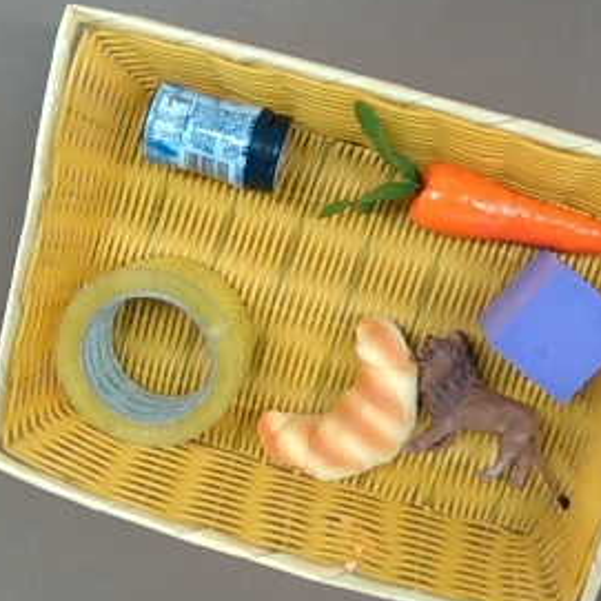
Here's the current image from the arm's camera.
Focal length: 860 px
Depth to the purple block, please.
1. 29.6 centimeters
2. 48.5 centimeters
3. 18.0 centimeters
2.
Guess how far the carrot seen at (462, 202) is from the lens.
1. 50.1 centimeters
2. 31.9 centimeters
1.
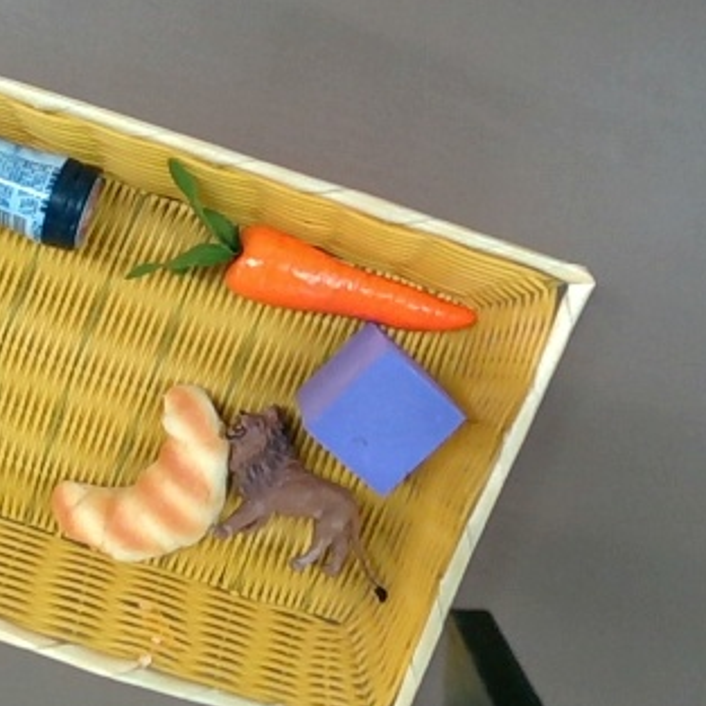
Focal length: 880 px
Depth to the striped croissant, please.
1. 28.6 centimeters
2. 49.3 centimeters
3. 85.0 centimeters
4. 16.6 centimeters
2.
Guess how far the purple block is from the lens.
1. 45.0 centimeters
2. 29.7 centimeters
1.
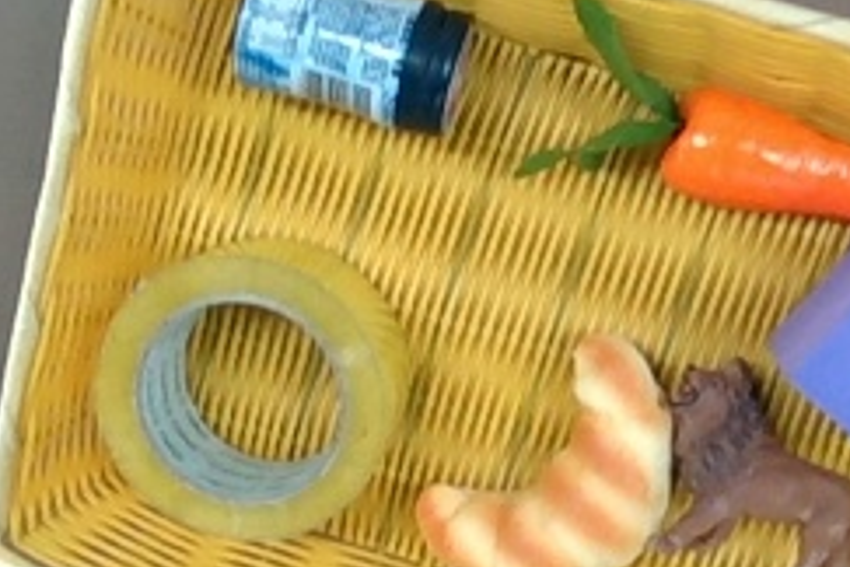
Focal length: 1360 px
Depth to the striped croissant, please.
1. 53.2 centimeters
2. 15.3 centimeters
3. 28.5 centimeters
1.
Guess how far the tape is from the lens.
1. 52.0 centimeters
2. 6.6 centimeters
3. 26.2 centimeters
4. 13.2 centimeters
1.
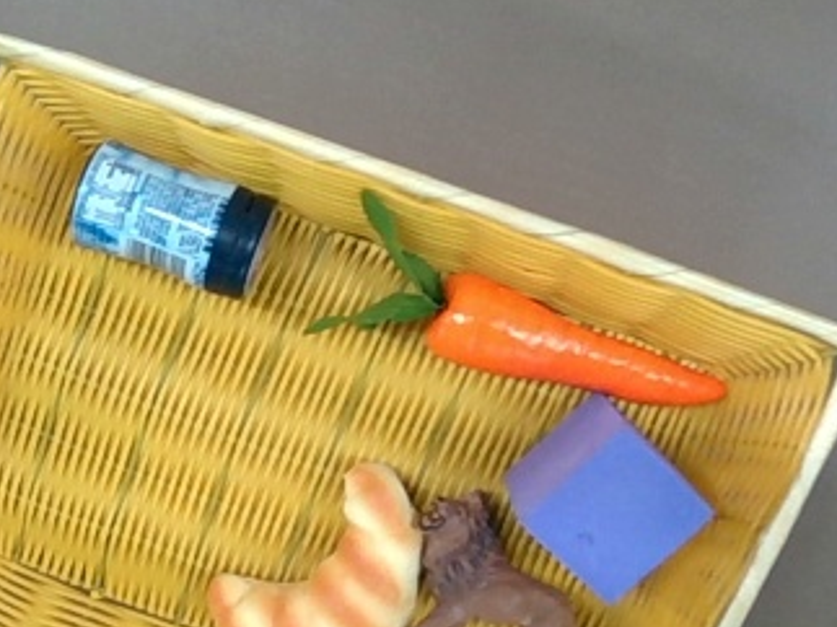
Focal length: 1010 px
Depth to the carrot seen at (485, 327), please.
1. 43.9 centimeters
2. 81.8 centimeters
1.
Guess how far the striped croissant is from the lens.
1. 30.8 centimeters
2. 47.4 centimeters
2.
